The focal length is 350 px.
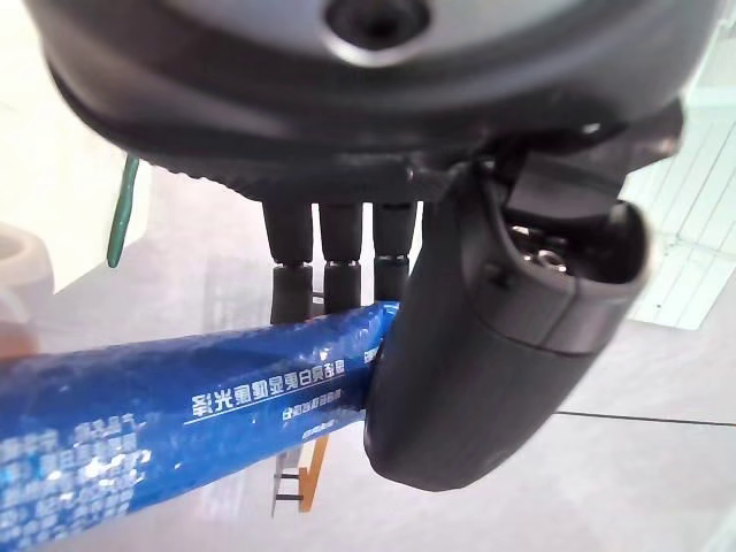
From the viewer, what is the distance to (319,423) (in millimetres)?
92

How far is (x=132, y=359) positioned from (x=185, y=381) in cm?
1.1

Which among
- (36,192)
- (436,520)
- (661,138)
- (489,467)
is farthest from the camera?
(436,520)

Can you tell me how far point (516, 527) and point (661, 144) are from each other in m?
0.91

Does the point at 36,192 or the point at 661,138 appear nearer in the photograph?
the point at 661,138

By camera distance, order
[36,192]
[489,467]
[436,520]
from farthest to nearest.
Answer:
[436,520], [36,192], [489,467]

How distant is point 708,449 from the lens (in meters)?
0.73

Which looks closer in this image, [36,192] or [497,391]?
[497,391]

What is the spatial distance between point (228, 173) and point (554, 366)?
0.210 ft

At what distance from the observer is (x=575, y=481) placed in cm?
71.0

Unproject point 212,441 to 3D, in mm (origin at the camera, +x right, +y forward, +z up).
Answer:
(-32, 71, -31)

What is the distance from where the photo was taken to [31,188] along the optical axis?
0.22m

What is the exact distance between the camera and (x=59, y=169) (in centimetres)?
25.1

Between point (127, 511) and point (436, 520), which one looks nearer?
point (127, 511)

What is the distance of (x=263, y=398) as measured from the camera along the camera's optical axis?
0.260ft

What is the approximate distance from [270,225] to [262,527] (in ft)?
2.41

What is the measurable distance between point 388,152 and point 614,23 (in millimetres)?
29

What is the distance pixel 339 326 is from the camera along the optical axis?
0.10 m

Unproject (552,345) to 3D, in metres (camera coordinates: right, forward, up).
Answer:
(0.026, 0.048, -0.008)

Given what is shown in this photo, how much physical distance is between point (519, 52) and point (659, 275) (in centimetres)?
73.6

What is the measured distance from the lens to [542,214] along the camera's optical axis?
51mm

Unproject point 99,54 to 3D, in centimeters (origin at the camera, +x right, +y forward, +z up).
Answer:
(-3.6, 4.5, 3.2)

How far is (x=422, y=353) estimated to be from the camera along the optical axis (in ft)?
0.20
